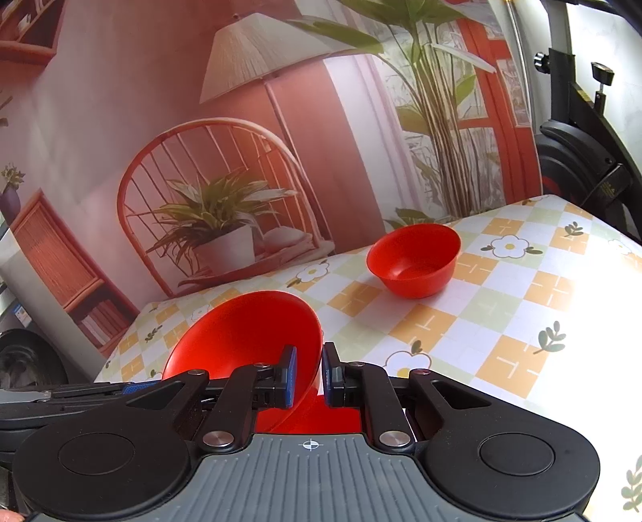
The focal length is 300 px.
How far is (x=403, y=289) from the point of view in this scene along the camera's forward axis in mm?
323

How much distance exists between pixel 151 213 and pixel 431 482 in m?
0.644

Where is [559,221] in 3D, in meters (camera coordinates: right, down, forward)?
(0.374, -0.088, 0.320)

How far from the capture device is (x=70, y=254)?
0.577 m

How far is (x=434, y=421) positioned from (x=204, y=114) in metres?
0.551

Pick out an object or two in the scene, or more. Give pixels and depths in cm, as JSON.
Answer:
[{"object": "small red bowl", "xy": [413, 259], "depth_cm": 38.4}, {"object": "printed backdrop", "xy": [281, 121], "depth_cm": 47.4}]

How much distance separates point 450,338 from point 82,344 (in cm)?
152.1

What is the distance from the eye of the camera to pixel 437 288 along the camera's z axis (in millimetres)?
318

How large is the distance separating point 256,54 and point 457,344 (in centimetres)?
52.0

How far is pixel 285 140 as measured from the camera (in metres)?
0.496

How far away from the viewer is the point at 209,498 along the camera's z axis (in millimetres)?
39

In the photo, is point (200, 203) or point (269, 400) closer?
point (269, 400)

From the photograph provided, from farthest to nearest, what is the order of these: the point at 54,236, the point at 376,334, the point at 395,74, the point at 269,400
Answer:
the point at 54,236 > the point at 395,74 > the point at 376,334 > the point at 269,400

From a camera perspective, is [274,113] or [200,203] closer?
[274,113]

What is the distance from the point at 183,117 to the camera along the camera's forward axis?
44.8 centimetres

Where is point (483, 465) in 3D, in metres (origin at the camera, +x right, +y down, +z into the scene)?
(0.034, 0.036, 0.043)

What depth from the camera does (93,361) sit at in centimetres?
119.6

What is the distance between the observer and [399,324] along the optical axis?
1.055ft
